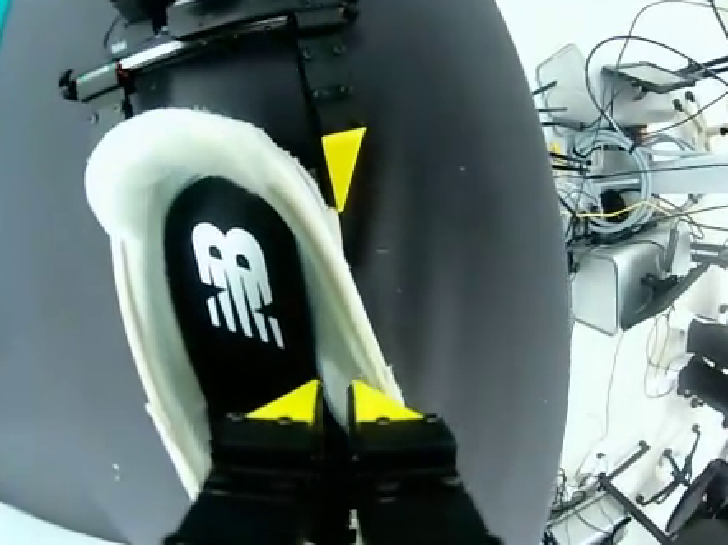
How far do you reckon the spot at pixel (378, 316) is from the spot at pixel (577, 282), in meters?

About 0.903m.

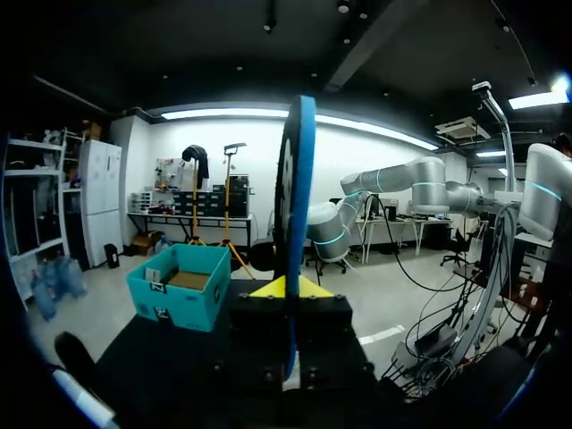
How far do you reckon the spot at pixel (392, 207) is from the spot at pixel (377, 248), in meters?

About 1.010m.

